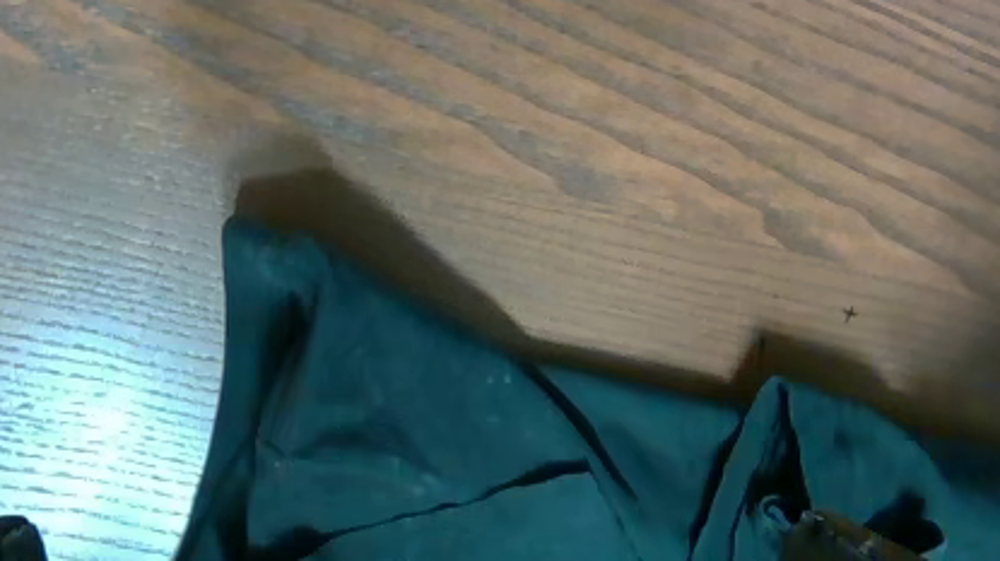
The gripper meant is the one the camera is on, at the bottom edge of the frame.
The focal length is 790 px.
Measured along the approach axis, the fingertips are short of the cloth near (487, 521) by 12.0 centimeters.
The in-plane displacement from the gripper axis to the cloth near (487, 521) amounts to 2.4 centimeters right and 10.8 centimeters down.
